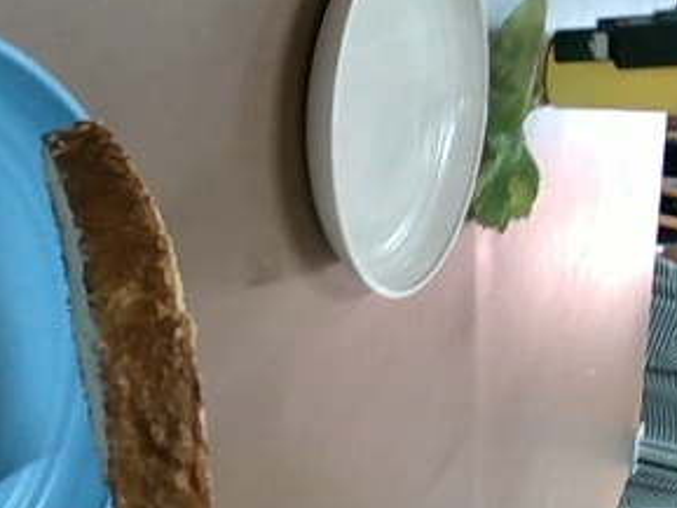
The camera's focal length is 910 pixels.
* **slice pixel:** x=139, y=378
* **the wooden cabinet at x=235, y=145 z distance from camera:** Not visible
